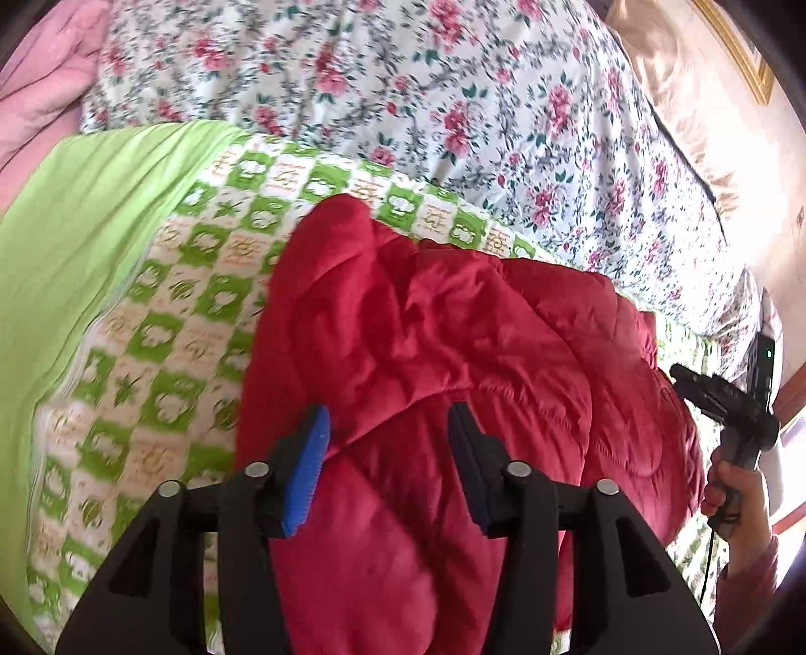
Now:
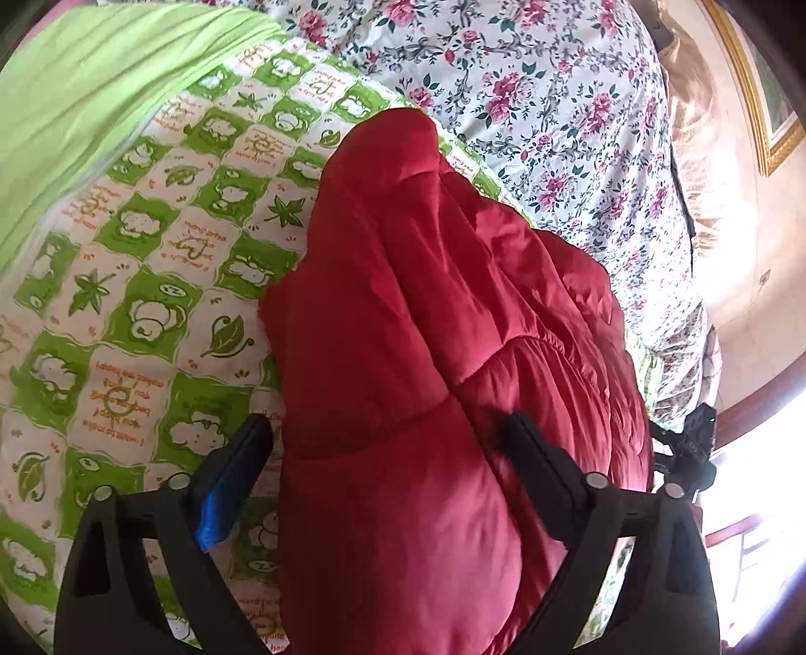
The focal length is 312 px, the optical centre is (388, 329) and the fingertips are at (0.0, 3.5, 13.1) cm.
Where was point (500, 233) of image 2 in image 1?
[442, 290]
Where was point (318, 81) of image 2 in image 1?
[281, 173]
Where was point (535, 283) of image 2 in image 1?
[486, 330]
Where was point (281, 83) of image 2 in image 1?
[251, 183]
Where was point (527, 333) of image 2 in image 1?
[452, 384]
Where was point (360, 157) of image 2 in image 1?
[293, 258]
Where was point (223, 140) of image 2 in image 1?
[210, 252]
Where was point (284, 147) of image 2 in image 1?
[261, 245]
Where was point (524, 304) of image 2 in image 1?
[451, 360]
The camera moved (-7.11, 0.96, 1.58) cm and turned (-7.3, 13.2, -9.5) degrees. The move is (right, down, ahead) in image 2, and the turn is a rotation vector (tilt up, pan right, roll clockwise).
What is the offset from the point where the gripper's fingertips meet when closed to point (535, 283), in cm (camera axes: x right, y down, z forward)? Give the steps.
Same point in image 1: (486, 330)
Lens distortion: too large to triangulate
Depth ≈ 16.8 cm
Right of the camera ≈ 8.7 cm
Down from the camera ≈ -2.7 cm
From the fingertips = (right, down, depth) − fingertips = (8.7, -2.7, 16.8) − (0.0, 3.5, 13.1) = (8.7, -6.2, 3.7) cm
Between the fingers? no
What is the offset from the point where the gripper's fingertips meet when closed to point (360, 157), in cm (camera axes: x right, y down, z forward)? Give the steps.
Same point in image 1: (293, 258)
Lens distortion: large, but it has little effect on this depth
Without the rotation = (293, 258) rotated by (7.3, -13.2, 9.5) degrees = (220, 181)
Disparity in x = 220 − 360 = -140 px
Pixels from centre = 220 − 388 = -168 px
Depth = (focal length × move right − pixels from centre × move ahead) ÷ disparity = (312 × (-7.11) − (-168) × 1.58) ÷ (-140) = (-2218.32 − (-265.44)) ÷ (-140) = -1952.88 ÷ (-140) = 13.9 cm
Right of the camera ≈ -1.4 cm
Down from the camera ≈ -8.6 cm
From the fingertips = (right, down, depth) − fingertips = (-1.4, -8.6, 13.9) − (0.0, 3.5, 13.1) = (-1.4, -12.1, 0.8) cm
Between the fingers? no
